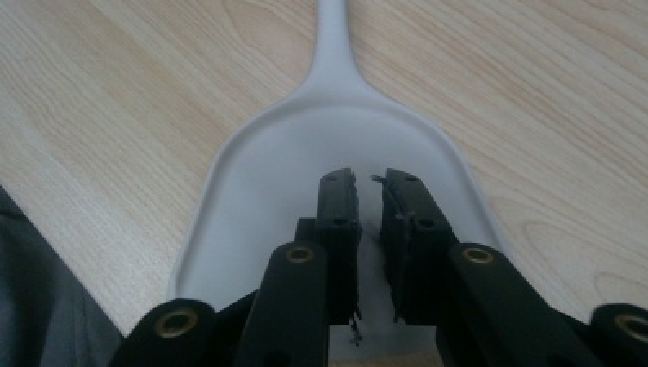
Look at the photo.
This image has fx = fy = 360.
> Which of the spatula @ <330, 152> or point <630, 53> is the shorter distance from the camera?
spatula @ <330, 152>
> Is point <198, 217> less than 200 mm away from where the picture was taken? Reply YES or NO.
YES
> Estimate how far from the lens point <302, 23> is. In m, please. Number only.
0.173
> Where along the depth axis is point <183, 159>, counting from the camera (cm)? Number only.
14.5
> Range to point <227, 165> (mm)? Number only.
130
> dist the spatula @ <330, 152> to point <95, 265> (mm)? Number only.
94
